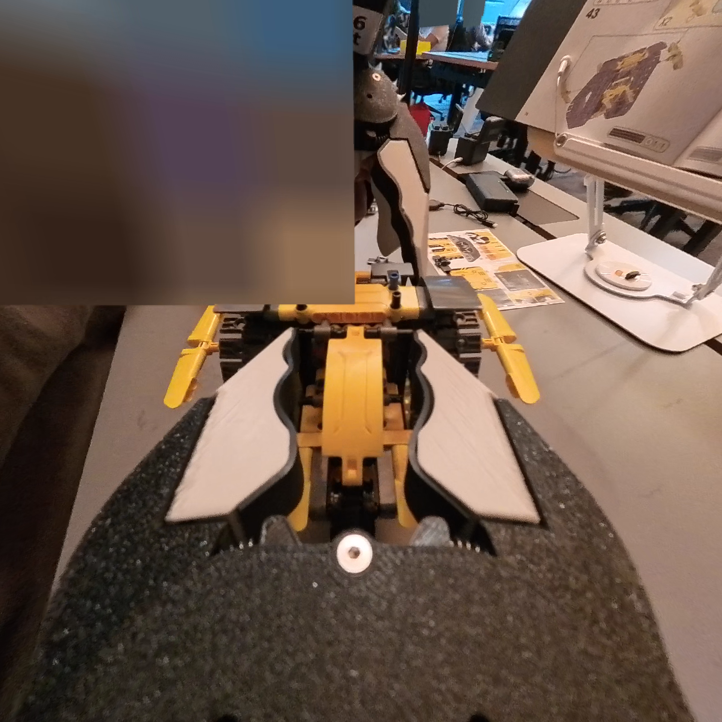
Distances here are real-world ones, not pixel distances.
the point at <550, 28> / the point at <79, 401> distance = 610 mm
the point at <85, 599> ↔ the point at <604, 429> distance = 317 mm
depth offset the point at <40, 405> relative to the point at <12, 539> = 49 mm
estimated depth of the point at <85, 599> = 50 mm
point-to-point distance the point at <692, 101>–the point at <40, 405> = 555 mm
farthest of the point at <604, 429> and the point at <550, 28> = the point at <550, 28>
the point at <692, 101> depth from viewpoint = 244 mm
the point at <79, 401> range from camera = 245 mm
